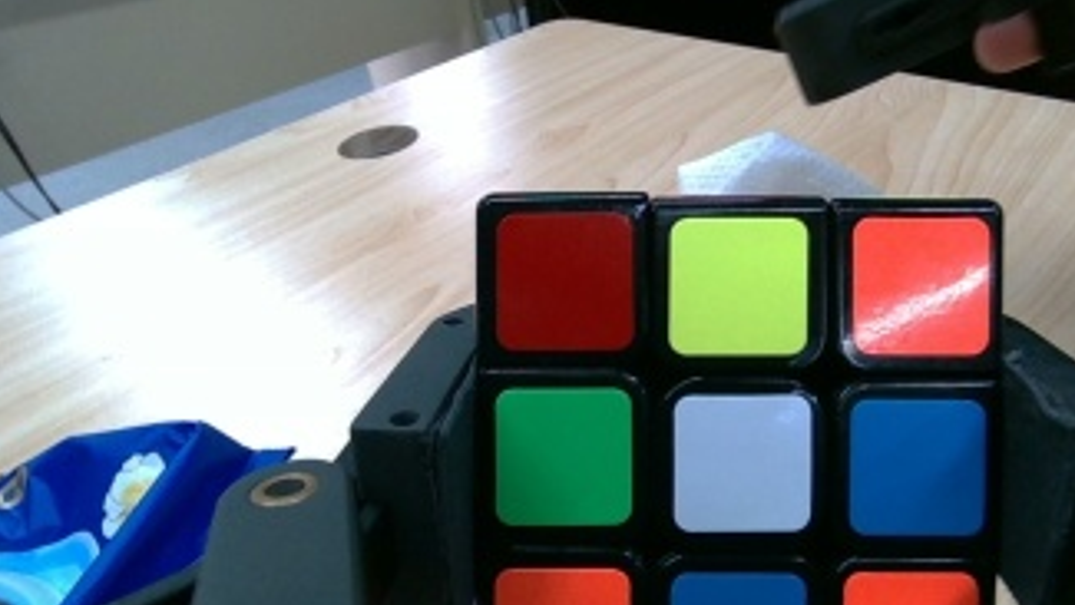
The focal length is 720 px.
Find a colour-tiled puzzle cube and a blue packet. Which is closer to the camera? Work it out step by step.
Colour-tiled puzzle cube: at (739, 365), depth ≈ 8.1 cm
Blue packet: at (74, 530), depth ≈ 19.3 cm
Comparison: 8.1 < 19.3
Closer to the camera: colour-tiled puzzle cube
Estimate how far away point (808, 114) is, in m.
0.426
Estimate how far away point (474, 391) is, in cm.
8.2
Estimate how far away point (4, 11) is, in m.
1.155
